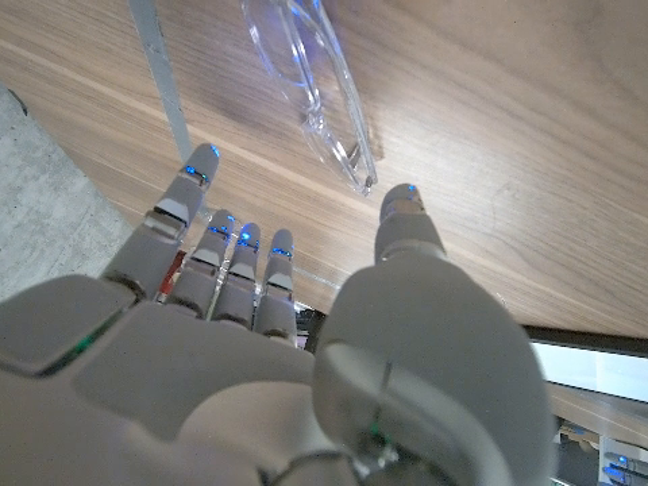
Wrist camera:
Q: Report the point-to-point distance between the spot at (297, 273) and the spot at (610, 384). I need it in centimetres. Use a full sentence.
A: The actual distance between the spot at (297, 273) and the spot at (610, 384) is close to 43.9 cm.
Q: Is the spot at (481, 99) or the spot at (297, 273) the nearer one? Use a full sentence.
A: Between the spot at (481, 99) and the spot at (297, 273), the one closer to the camera is the spot at (481, 99).
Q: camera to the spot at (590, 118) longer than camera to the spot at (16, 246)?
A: No
